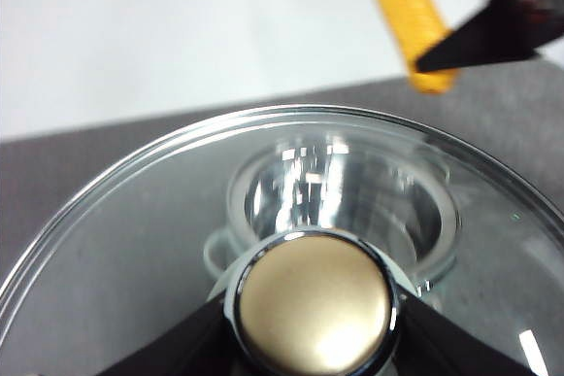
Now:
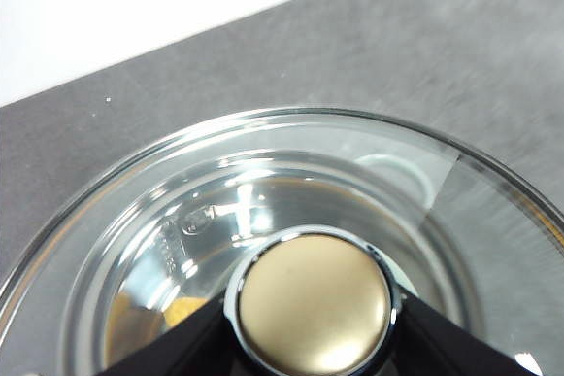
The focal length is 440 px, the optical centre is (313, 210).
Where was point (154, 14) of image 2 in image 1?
[298, 69]
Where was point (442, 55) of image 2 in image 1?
[499, 126]
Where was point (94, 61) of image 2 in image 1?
[252, 92]
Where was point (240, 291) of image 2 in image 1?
moved
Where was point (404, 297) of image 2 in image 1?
on the gripper
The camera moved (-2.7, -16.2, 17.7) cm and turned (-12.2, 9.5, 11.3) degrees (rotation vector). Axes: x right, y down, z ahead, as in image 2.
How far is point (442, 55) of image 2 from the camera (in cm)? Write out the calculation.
Match in image 1: (499, 126)
Lens distortion: small
Corrected for the turn = (499, 126) rotated by (12.2, -9.5, -11.3) degrees = (399, 1)
Shift in y = 1 - 55 = -54 px
Pixels from centre = 1 - 210 = -209 px
Depth = (focal length × move down - pixels from centre × move ahead) / shift = (440 × (-16.2) - (-209) × 17.7) / (-54) = (-7128 - (-3699.3)) / (-54) = -3428.7 / (-54) = 63.5 cm
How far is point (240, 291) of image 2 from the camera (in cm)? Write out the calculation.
Match in image 1: it moved, so can't triangulate
Depth ≈ 10.5 cm
